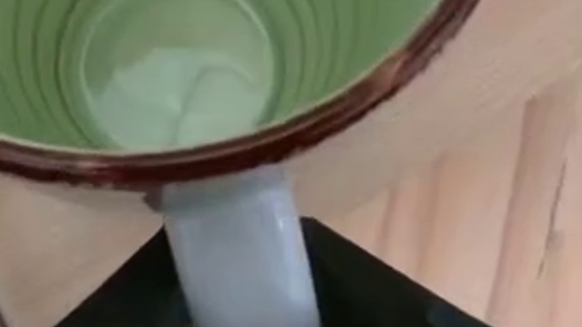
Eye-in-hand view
whether the spot at pixel (538, 82) is farther from the viewer than the spot at pixel (478, 289) Answer: no
Which is at less depth: the spot at pixel (86, 12) or the spot at pixel (246, 252)? Tell me briefly. Answer: The spot at pixel (246, 252).
I want to know how far the spot at pixel (157, 271) is from the spot at pixel (368, 237). Tell me briefly. Answer: Just about 9.6 inches.
Estimate the camera's range to the spot at pixel (436, 76). Tell me briefly. Answer: Depth: 6.9 inches.
Quick one: depth of the spot at pixel (368, 237)? Answer in a sentence. Answer: I'd say 12.5 inches.
